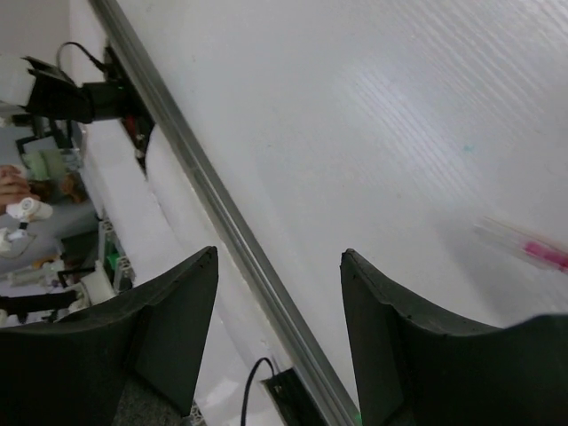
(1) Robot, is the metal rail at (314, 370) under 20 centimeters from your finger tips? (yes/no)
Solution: no
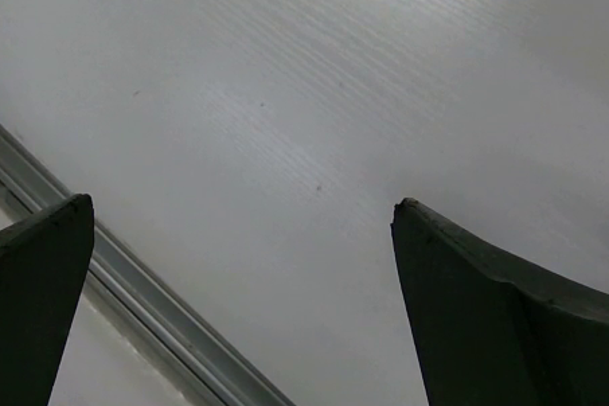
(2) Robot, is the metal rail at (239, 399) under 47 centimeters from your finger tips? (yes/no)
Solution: yes
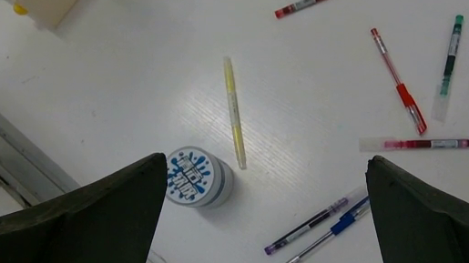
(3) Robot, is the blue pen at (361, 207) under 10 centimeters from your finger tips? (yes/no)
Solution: no
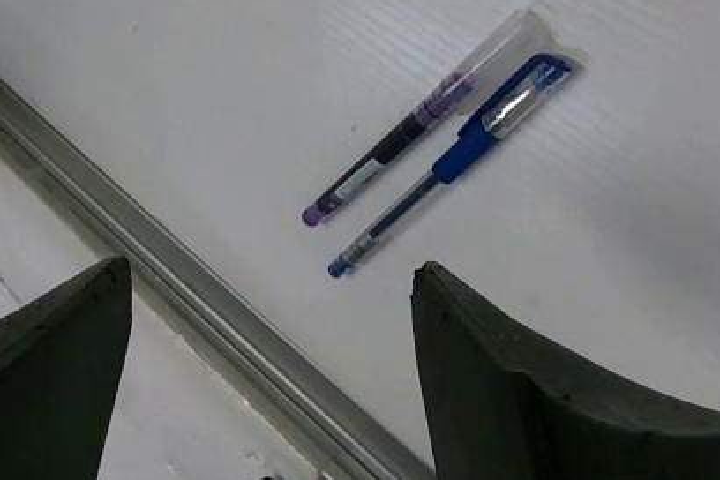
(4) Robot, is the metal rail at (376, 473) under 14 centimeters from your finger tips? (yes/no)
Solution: no
